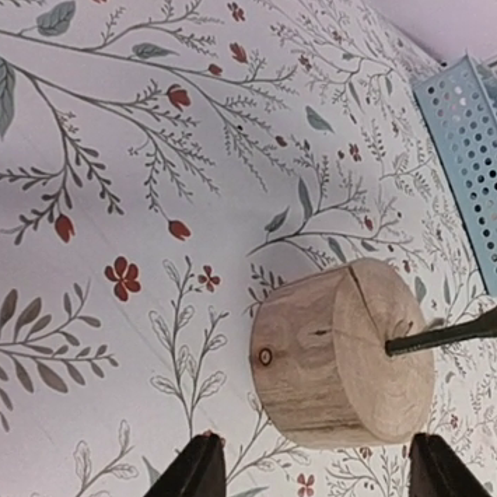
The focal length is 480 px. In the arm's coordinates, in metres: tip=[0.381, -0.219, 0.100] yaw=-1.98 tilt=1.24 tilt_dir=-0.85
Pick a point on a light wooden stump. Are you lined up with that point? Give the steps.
Light wooden stump: at (331, 388)
Where the gripper would land if it went straight down: (108, 454)
Offset right in the image ~ 0.074 m
Offset up in the image ~ 0.035 m
Image right, in the arm's axes = (cos(yaw), sin(yaw)) = (cos(-1.98), sin(-1.98)) = (-0.398, -0.917)
Image up, in the arm's axes = (-sin(yaw), cos(yaw)) = (0.917, -0.398)
Move = offset right * image right + offset up * image up = 0.074 * (-0.398, -0.917) + 0.035 * (0.917, -0.398) = (0.003, -0.082) m
Target = tip + move = (0.381, -0.219) + (0.003, -0.082) = (0.384, -0.301) m
Distance to move = sqrt(0.003**2 + (-0.082)**2) = 0.082 m
Lined up (within 0.02 m)? 0.082 >= 0.02, so no
